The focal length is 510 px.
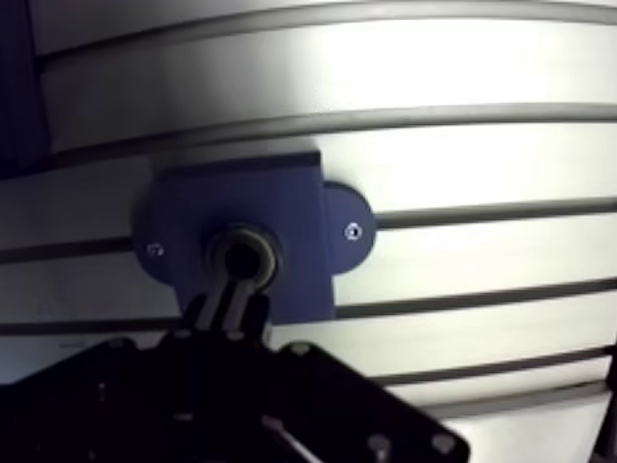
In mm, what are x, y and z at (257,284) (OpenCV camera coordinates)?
(-22, 23, 218)

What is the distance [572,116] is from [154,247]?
0.715 feet

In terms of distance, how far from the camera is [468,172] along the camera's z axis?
0.761ft

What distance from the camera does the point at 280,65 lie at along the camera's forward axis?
0.706ft

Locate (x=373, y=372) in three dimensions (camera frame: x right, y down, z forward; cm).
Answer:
(3.7, 8.1, 28.0)

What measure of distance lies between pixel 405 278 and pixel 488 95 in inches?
3.97

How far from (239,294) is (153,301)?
0.12 meters

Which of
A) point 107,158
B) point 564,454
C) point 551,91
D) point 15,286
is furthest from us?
point 564,454

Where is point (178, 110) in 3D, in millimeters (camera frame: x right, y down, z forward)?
(-60, -56, 224)

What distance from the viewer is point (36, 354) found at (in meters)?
0.28

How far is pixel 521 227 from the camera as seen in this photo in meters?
0.24

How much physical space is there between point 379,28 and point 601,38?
11.1cm

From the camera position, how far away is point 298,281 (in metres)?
0.23

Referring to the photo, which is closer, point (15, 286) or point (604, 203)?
point (604, 203)

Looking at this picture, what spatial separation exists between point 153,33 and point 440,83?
134mm

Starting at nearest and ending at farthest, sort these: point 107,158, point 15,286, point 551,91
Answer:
point 551,91
point 107,158
point 15,286

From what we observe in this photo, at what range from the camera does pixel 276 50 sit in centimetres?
21.3

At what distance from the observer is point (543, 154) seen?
22.7cm

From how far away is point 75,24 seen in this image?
207 mm

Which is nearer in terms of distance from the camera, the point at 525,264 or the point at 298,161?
the point at 298,161

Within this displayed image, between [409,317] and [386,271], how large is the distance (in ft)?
0.10

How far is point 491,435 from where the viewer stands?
0.29 metres

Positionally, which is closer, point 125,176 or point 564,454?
point 125,176
